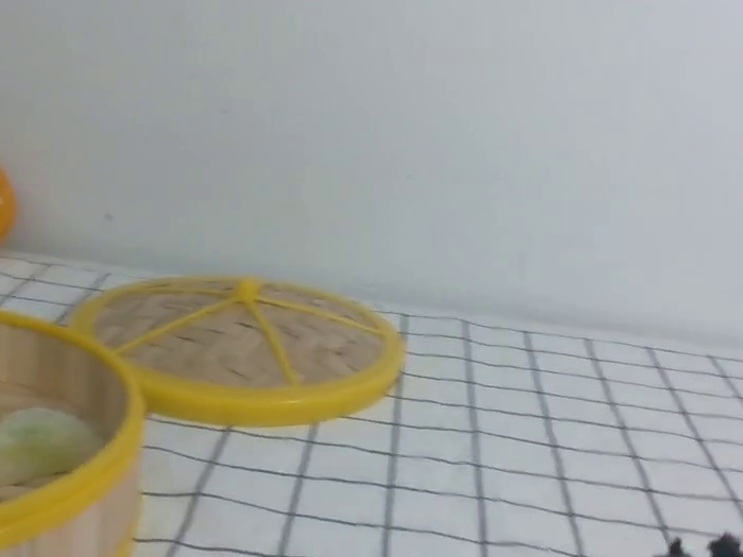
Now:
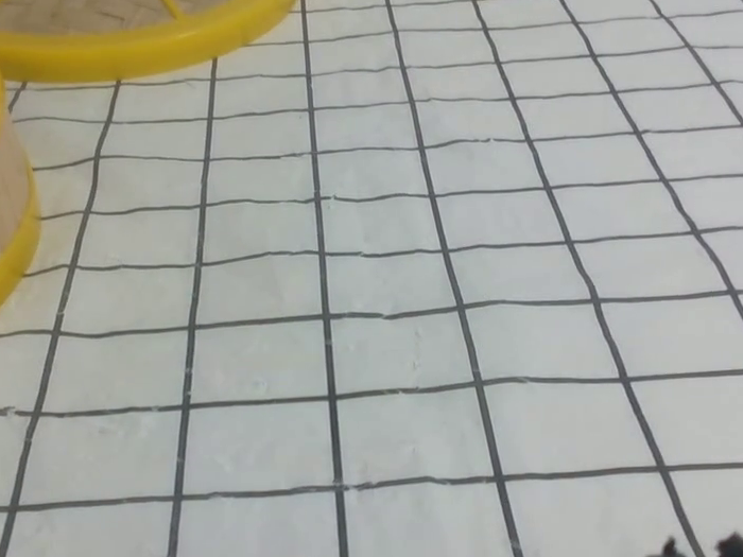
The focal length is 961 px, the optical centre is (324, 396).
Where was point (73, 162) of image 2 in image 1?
[176, 494]
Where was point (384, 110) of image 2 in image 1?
[455, 501]
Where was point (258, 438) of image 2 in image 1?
out of view
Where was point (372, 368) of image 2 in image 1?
out of view
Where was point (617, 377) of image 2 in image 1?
out of view
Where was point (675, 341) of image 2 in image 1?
out of view
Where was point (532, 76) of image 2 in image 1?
[591, 498]
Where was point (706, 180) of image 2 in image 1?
out of view
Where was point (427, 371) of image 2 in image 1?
out of view
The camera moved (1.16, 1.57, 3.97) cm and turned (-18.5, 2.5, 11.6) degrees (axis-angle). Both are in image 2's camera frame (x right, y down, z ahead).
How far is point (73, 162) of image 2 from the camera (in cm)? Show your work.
Match in image 1: (176, 494)
Lens distortion: small
Without the rotation = (176, 494) rotated by (18.5, -2.5, -11.6) degrees = (122, 215)
Shift in y = 215 − 162 = 53 px
Pixels from centre = 215 − 396 = -181 px
Depth = (focal length × move down − pixels from centre × move ahead) ÷ shift = (961 × 1.57 − (-181) × 3.97) ÷ 53 = (1508.77 − (-718.57)) ÷ 53 = 2227.34 ÷ 53 = 42.0 cm
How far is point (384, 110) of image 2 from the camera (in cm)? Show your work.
Match in image 1: (455, 501)
Lens distortion: small
Without the rotation = (455, 501) rotated by (18.5, -2.5, -11.6) degrees = (402, 164)
Shift in y = 164 − 110 = 54 px
Pixels from centre = 164 − 396 = -232 px
Depth = (focal length × move down − pixels from centre × move ahead) ÷ shift = (961 × 1.57 − (-232) × 3.97) ÷ 54 = (1508.77 − (-921.04)) ÷ 54 = 2429.81 ÷ 54 = 45.0 cm
